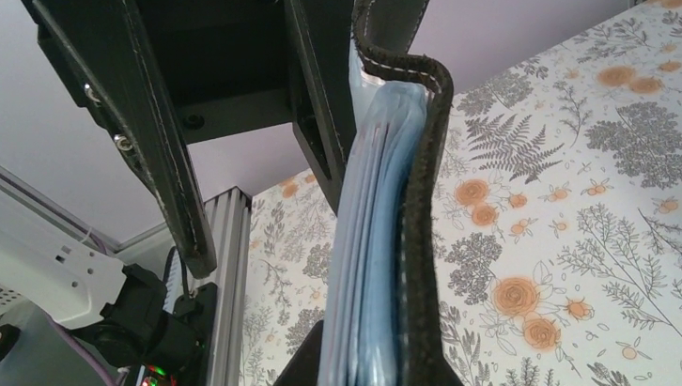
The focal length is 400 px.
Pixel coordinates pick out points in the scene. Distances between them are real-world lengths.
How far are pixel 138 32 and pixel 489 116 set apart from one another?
51.8 cm

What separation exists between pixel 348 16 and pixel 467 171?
419 millimetres

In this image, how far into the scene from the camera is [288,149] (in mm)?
701

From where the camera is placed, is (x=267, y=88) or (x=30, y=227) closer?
(x=267, y=88)

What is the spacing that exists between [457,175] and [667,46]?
30.4 centimetres

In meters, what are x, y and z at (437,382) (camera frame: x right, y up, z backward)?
(0.012, -0.023, -0.047)

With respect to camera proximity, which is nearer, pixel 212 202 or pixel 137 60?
pixel 137 60

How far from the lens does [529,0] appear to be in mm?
576

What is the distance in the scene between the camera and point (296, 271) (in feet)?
1.747

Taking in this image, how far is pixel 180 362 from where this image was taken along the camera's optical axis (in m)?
0.483

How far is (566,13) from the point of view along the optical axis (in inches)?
23.33

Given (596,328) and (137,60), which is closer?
(137,60)

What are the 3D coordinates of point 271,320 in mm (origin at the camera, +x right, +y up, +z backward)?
(-85, -157, -497)

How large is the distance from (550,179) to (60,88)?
0.672 metres

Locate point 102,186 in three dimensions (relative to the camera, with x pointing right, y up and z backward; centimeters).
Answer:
(-41.1, 1.1, -71.9)

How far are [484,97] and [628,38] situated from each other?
0.650ft

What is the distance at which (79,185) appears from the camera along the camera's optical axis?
714mm

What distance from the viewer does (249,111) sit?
0.160 m

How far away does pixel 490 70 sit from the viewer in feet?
2.111

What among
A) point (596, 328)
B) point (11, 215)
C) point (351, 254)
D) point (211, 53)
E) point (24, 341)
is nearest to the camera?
point (351, 254)

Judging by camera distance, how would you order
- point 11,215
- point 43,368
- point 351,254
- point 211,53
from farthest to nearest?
point 43,368
point 11,215
point 211,53
point 351,254

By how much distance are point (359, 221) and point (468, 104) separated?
1.875 feet

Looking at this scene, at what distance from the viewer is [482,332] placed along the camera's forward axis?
361mm
